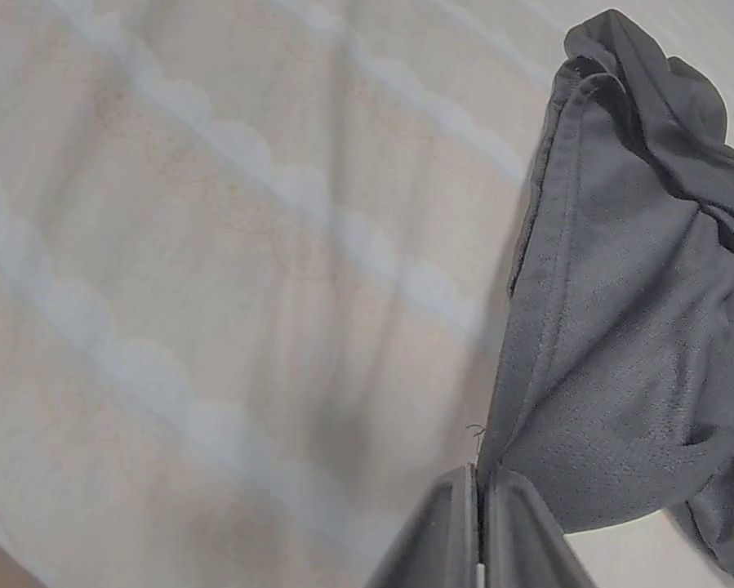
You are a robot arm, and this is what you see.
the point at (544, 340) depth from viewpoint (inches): 5.4
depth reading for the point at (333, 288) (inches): 5.4
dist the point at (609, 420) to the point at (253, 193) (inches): 5.7
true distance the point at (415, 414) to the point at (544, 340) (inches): 2.0
